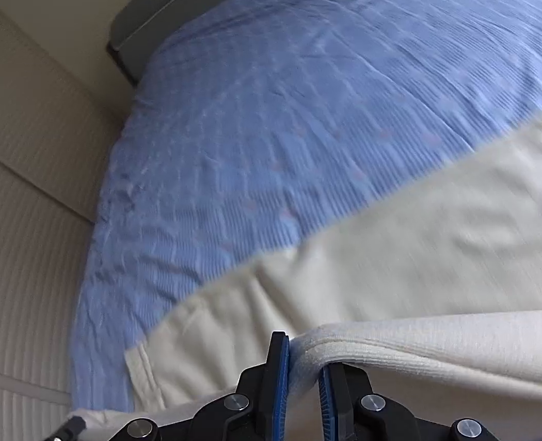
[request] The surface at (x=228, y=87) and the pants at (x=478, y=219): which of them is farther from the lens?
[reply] The surface at (x=228, y=87) is deeper.
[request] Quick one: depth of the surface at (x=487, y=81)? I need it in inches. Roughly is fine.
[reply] Depth: 13 in.
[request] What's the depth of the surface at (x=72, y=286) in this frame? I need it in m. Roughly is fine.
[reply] Approximately 1.22 m.
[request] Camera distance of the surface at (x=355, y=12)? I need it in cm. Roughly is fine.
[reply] 57 cm, roughly.
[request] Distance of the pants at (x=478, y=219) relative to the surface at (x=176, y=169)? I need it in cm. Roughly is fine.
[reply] The distance is about 53 cm.
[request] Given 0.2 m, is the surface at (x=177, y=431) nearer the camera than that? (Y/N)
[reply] Y
